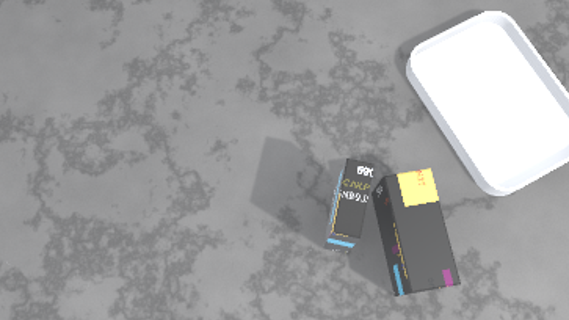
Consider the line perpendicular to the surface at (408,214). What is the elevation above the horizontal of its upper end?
90°.
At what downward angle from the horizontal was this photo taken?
73°.
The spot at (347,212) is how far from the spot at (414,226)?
37 mm.
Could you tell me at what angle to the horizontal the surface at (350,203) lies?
0°.
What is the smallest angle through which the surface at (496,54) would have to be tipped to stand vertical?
90°.
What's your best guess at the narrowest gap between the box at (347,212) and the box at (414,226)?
7 mm.
